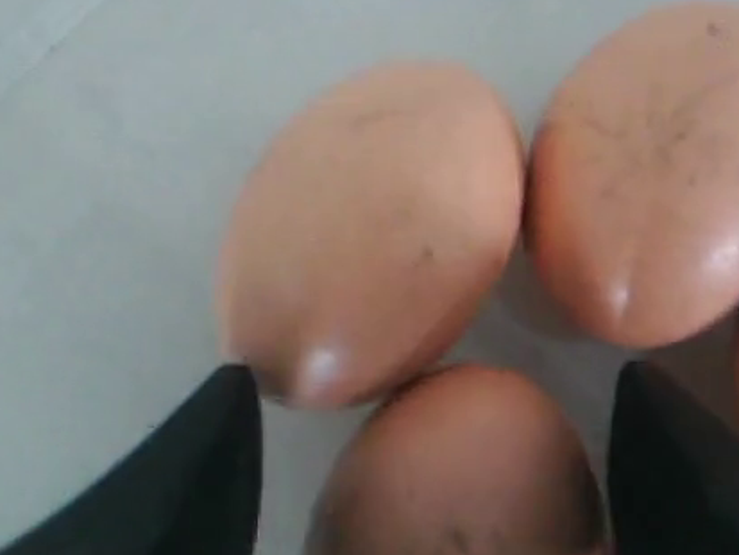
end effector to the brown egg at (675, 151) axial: 18 mm
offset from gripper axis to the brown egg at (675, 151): right: 33 mm; up: 34 mm
